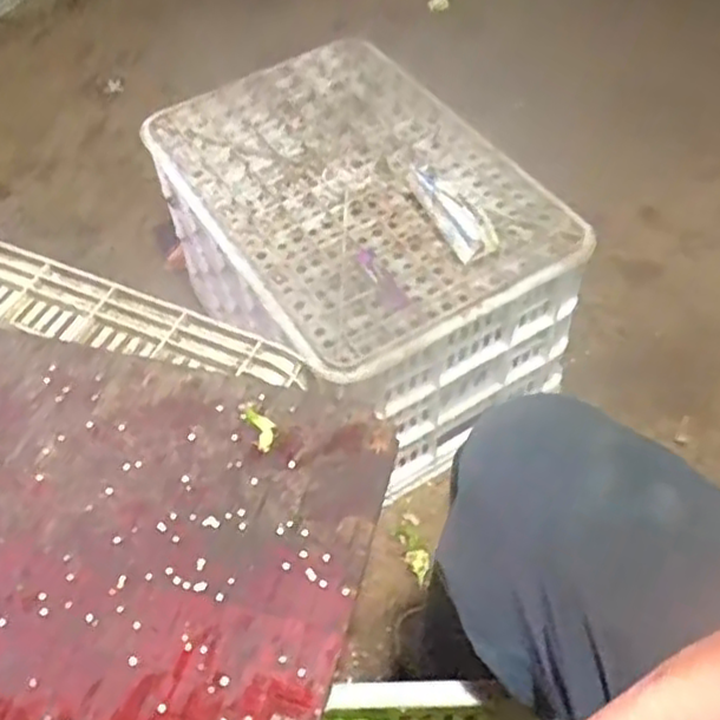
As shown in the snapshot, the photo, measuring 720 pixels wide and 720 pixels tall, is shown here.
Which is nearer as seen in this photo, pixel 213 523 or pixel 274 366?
pixel 213 523

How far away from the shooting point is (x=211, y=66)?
1470 millimetres

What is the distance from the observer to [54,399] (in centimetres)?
61.9

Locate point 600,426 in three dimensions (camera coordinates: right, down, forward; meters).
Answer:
(0.141, 0.039, 0.450)

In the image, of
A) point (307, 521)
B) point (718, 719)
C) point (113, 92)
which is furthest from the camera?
point (113, 92)

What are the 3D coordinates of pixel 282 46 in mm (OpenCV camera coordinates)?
(-148, -601, 1469)

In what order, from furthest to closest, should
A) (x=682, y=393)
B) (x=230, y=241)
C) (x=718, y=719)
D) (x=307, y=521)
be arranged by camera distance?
(x=682, y=393)
(x=230, y=241)
(x=307, y=521)
(x=718, y=719)

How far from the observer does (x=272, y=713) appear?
478mm

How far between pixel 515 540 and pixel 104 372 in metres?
0.368

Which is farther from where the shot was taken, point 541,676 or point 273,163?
point 273,163

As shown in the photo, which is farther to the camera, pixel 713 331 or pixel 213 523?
pixel 713 331

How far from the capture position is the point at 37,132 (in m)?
1.382

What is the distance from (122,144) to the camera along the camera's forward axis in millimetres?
1253

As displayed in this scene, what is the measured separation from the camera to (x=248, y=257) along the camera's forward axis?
799mm

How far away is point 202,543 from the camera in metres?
0.544

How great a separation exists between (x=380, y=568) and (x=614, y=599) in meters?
0.474

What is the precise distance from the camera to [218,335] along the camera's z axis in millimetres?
667

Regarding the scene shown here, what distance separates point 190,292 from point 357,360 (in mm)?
468

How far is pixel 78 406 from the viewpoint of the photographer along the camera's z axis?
0.614 m

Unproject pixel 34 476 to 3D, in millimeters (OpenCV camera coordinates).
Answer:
(-247, 88, 581)

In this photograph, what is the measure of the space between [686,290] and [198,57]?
0.989 meters

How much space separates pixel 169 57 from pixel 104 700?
1270mm

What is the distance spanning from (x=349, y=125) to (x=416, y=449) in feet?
1.260
